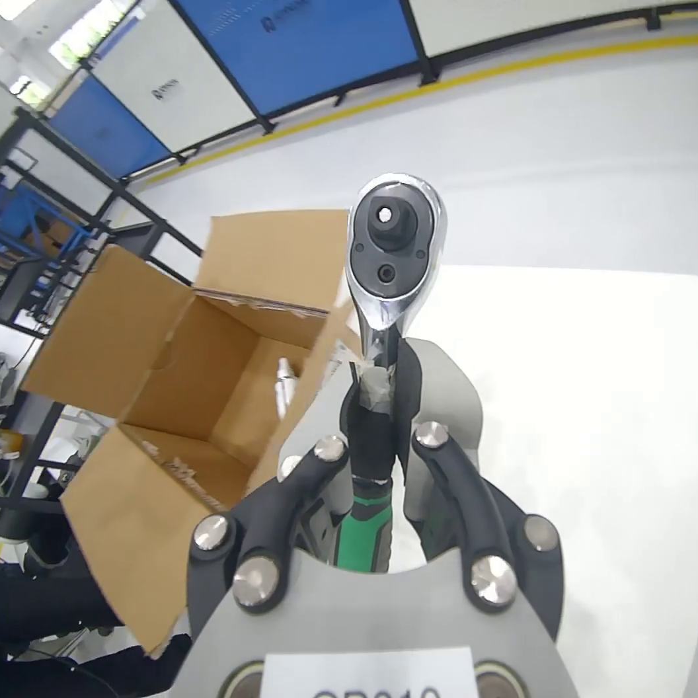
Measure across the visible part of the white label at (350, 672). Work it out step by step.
Actual size ≈ 3.2 cm
Endpoints: (264, 672), (474, 672)
Apparent size = 474 - 264 = 210 px
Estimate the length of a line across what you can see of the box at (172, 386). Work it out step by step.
Actual size ≈ 46.7 cm
Endpoints: (77, 538), (284, 211)
Apparent size = √((284 - 77)² + (538 - 211)²) = 387 px
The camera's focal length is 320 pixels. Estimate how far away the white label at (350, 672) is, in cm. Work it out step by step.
Distance = focal length · actual size / apparent size = 320 · 3.2 / 210 = 4.9 cm
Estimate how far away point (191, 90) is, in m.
2.32
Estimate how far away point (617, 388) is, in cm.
34.7
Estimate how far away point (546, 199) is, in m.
1.25
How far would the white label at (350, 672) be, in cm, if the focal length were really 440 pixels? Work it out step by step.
Distance = focal length · actual size / apparent size = 440 · 3.2 / 210 = 6.7 cm
